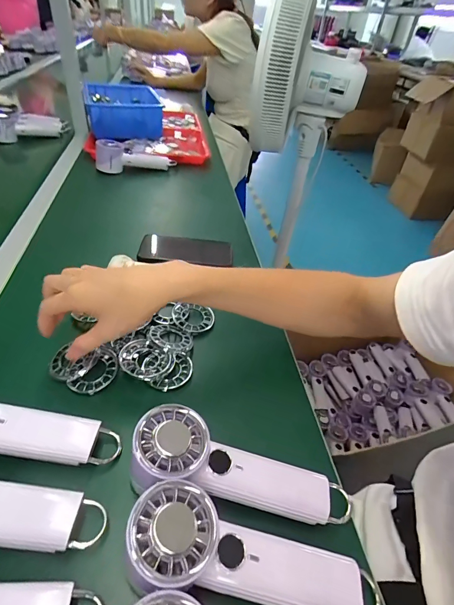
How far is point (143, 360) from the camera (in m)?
0.383
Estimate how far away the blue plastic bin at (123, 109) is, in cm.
104.4
